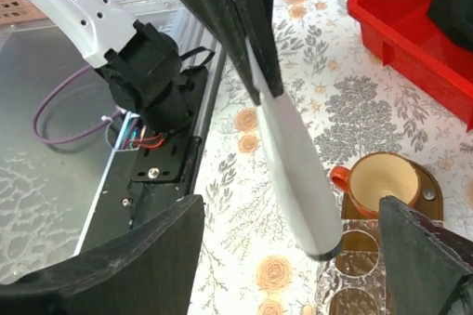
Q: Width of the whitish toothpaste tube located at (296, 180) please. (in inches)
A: Around 0.8 in, I'd say.
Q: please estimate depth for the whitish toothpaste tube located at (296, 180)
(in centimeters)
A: 17.0 cm.
